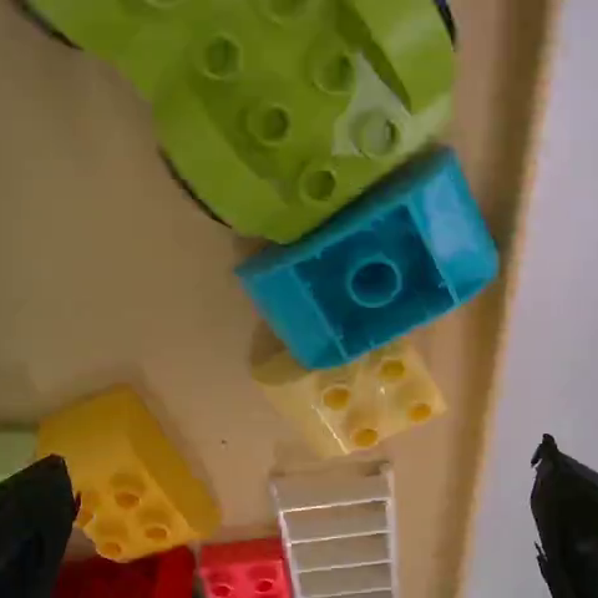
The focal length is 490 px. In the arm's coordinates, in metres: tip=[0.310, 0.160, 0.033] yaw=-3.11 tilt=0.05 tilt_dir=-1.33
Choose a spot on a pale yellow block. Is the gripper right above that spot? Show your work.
Pale yellow block: at (365, 401)
Going straight down, the gripper lands at: (305, 376)
Error right in the picture ≈ 0.017 m
Error up in the picture ≈ -0.010 m
Picture right, in the arm's axes = (cos(yaw), sin(yaw)) = (cos(-3.11), sin(-3.11)) = (-1.000, -0.032)
Picture up, in the arm's axes = (-sin(yaw), cos(yaw)) = (0.032, -1.000)
Move = error right × picture right + error up × picture up = 0.017 × (-1.000, -0.032) + (-0.010) × (0.032, -1.000) = (-0.017, 0.009) m
Target = tip + move = (0.310, 0.160) + (-0.017, 0.009) = (0.293, 0.169) m
Distance to move = √((-0.017)² + 0.009²) = 0.019 m
Lined up (within 0.02 m)? 0.019 < 0.02, so yes
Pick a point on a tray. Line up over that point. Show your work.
Tray: at (56, 275)
Going straight down, the gripper lands at: (305, 376)
Error right in the picture ≈ -0.069 m
Error up in the picture ≈ 0.023 m
Picture right, in the arm's axes = (cos(yaw), sin(yaw)) = (cos(-3.11), sin(-3.11)) = (-1.000, -0.032)
Picture up, in the arm's axes = (-sin(yaw), cos(yaw)) = (0.032, -1.000)
Move = error right × picture right + error up × picture up = -0.069 × (-1.000, -0.032) + 0.023 × (0.032, -1.000) = (0.070, -0.021) m
Target = tip + move = (0.310, 0.160) + (0.070, -0.021) = (0.380, 0.139) m
Distance to move = √(0.070² + (-0.021)²) = 0.073 m
Lined up before the move (within 0.02 m)? 0.073 ≥ 0.02, so no
